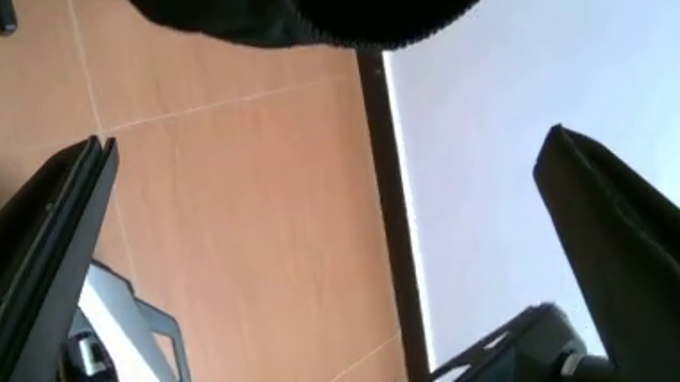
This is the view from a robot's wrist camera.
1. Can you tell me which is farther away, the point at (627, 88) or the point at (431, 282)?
point at (431, 282)
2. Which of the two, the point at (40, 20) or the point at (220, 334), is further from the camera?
point at (220, 334)
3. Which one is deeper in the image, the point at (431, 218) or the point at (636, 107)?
point at (431, 218)
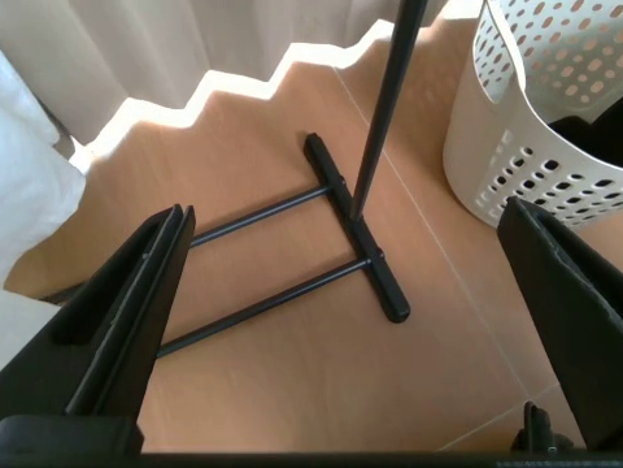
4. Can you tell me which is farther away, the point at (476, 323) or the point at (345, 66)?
point at (345, 66)
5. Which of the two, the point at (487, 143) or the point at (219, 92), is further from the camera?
point at (219, 92)
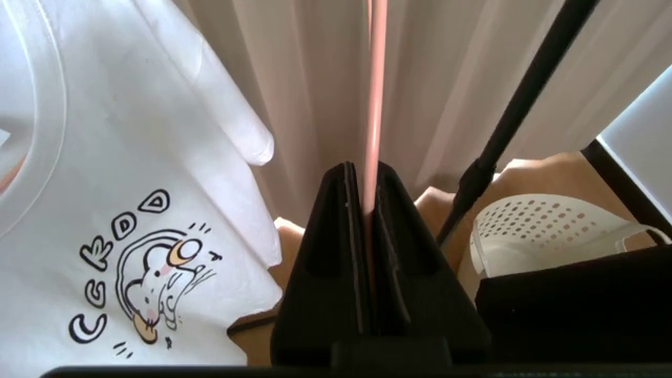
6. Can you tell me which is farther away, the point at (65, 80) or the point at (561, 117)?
point at (561, 117)
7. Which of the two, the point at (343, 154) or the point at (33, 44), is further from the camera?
point at (343, 154)
